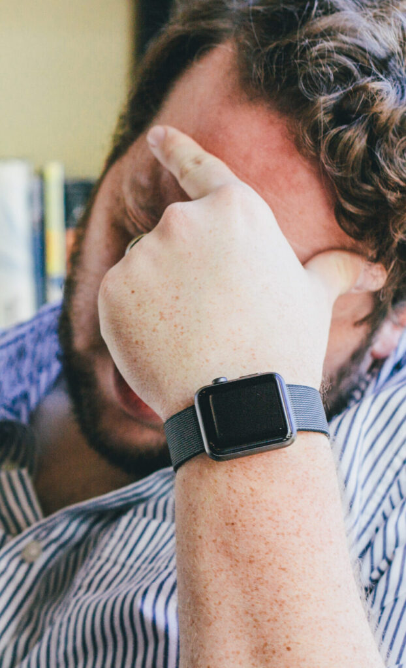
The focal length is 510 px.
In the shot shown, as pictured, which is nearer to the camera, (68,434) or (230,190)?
(230,190)

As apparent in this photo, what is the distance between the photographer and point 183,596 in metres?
0.53

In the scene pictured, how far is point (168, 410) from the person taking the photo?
0.57 meters

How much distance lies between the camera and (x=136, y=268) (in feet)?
2.00

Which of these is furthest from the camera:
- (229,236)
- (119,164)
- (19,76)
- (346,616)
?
(19,76)

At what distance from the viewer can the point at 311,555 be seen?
51cm

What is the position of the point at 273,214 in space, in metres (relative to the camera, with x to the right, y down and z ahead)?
(0.10, -0.17, 0.73)

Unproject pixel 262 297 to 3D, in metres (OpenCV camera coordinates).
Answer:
(0.07, -0.04, 0.58)

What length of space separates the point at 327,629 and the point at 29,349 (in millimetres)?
964

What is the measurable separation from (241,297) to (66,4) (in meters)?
2.00

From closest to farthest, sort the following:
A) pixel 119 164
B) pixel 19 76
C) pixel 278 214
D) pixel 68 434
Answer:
pixel 278 214 < pixel 119 164 < pixel 68 434 < pixel 19 76

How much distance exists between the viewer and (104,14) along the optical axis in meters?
2.06

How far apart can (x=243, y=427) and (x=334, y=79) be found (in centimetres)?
55

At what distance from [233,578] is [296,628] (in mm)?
73

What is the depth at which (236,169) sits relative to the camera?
2.47 feet

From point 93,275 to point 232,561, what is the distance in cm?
59

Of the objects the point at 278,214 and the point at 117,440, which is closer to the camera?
the point at 278,214

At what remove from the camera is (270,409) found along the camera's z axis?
20.7 inches

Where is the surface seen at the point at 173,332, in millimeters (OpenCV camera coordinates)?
(-33, -2, 570)

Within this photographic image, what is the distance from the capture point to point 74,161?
2133 millimetres

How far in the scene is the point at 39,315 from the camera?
133cm

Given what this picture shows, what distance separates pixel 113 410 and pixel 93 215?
0.38m
